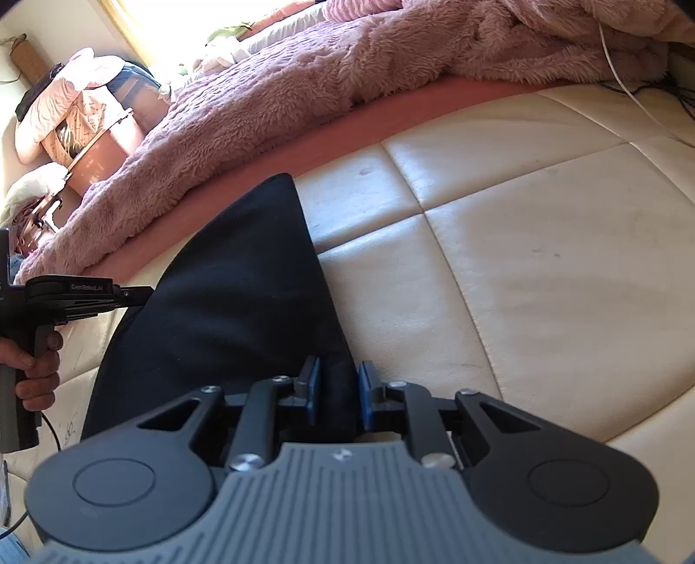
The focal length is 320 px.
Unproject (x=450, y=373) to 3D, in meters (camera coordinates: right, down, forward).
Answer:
(0.055, 0.041, 0.154)

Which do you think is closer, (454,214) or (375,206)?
(454,214)

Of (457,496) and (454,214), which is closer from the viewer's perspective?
(457,496)

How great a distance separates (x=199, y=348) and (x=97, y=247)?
47.6 centimetres

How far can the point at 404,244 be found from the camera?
8.64 inches

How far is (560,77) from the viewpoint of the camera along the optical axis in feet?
0.851

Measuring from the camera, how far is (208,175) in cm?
42.1

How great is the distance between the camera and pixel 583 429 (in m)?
0.107

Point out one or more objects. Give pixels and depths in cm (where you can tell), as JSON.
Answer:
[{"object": "quilted cream cushion", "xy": [521, 269], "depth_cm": 16.8}, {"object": "white cable", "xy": [624, 88]}, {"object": "pants", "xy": [226, 304], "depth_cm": 19.6}, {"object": "pink blanket", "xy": [339, 83], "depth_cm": 36.1}, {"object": "wooden crate", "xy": [94, 143], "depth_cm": 145.2}]

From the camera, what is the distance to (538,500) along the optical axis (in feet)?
0.133

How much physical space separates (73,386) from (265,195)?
41.5 centimetres

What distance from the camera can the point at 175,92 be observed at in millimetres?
1715

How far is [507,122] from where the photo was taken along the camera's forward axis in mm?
256

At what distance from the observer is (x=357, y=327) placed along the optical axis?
19.5 centimetres

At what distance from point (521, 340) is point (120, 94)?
2.647 meters

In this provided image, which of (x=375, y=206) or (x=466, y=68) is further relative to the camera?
(x=466, y=68)

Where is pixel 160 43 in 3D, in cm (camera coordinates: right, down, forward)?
(-137.8, -189.1, 160.2)

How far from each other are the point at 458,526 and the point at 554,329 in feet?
0.451
